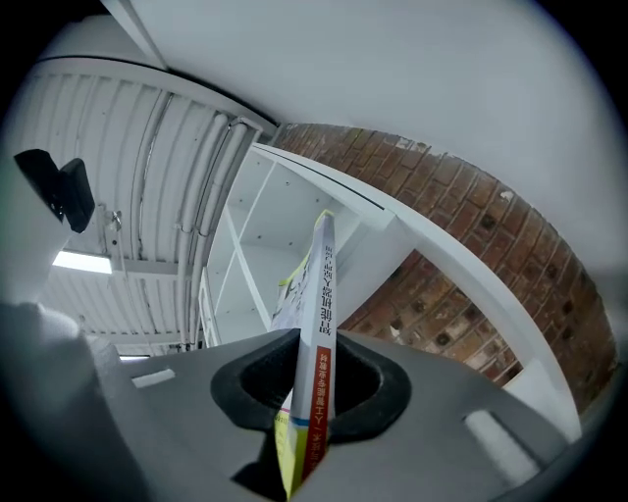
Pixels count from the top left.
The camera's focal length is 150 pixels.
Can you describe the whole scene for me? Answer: This is a wide, fisheye-style indoor view with dark corners, looking past a grey gripper with black parts. The surroundings include white shelving, a wall and a white corrugated ceiling with pipes and a bright light. Something thin and upright stands in the middle of the view.
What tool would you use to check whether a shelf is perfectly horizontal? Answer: A spirit level
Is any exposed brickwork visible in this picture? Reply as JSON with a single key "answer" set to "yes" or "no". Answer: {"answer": "yes"}
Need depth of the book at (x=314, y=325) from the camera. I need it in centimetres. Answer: 8.2
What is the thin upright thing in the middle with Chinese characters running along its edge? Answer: It is a book seen from its spine.
